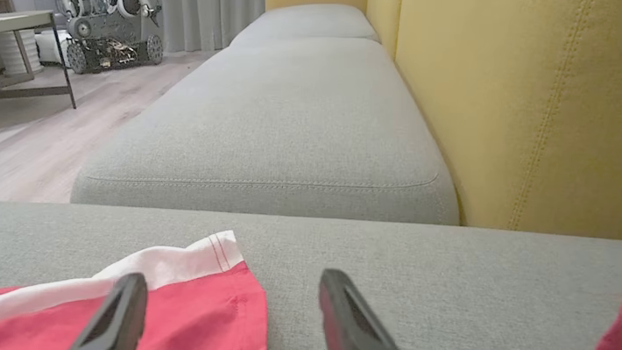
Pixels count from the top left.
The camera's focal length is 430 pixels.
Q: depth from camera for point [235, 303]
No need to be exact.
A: about 240 millimetres
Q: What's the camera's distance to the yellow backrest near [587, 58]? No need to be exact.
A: about 465 millimetres
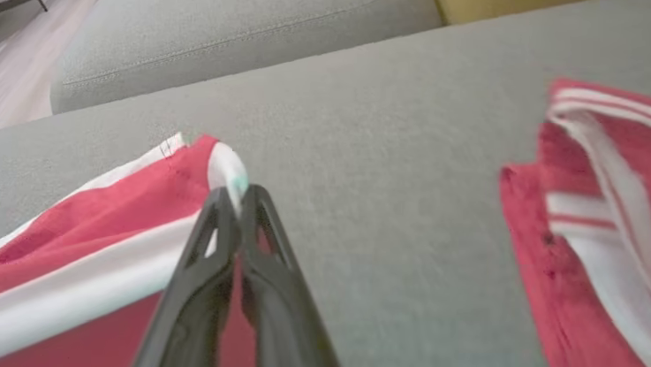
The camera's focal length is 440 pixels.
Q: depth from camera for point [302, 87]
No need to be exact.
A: about 351 millimetres
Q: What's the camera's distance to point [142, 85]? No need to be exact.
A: about 552 millimetres
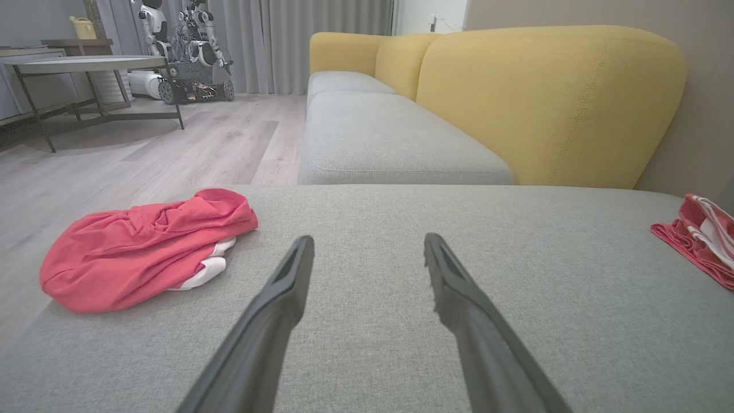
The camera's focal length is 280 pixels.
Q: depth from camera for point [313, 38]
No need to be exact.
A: about 2597 millimetres
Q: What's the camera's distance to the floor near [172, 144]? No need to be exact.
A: about 1706 millimetres
